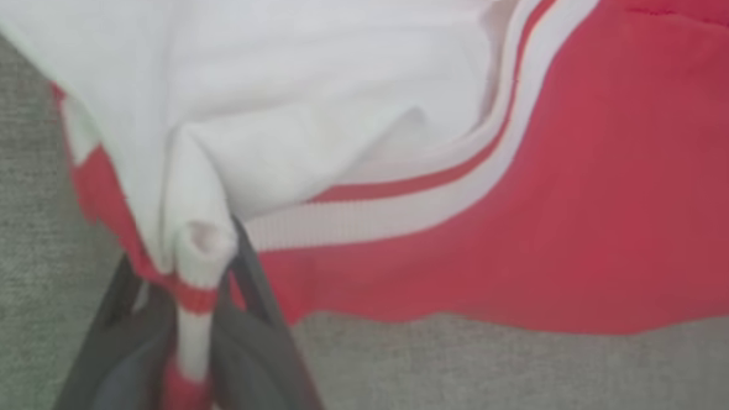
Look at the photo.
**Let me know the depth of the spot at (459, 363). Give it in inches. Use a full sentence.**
The spot at (459, 363) appears at a camera distance of 6.8 in.

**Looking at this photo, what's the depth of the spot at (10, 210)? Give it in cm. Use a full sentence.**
Along the camera's viewing axis, the spot at (10, 210) is 11.1 cm out.

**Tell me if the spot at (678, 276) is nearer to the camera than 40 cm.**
yep

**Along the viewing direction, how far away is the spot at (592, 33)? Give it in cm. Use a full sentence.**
The camera sees the spot at (592, 33) at a depth of 19.6 cm.

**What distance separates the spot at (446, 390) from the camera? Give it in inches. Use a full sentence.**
The spot at (446, 390) is at a depth of 6.7 in.

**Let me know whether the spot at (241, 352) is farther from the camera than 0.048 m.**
yep

